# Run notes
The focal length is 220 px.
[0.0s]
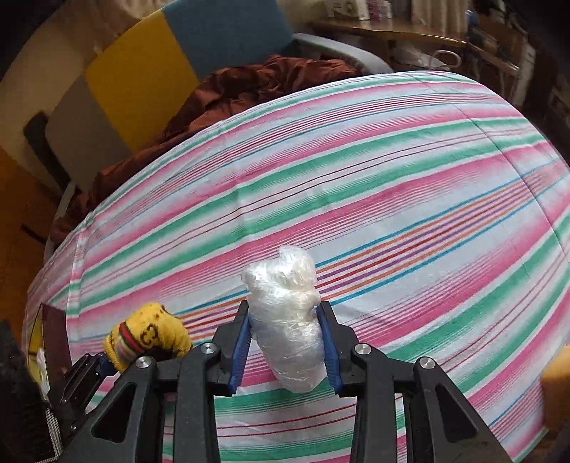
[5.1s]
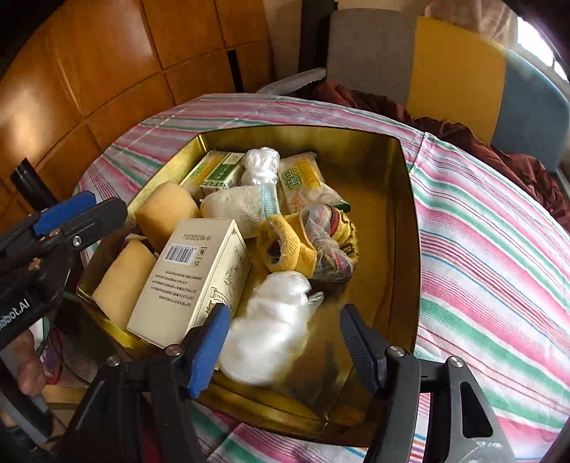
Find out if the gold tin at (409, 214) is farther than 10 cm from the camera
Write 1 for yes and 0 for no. 1
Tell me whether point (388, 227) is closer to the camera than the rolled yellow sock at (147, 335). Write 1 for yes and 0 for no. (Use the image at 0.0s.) 0
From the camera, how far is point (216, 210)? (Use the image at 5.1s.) around 17.7 cm
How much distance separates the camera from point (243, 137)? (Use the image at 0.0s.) around 24.7 cm
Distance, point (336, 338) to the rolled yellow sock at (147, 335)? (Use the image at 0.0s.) around 12.3 cm
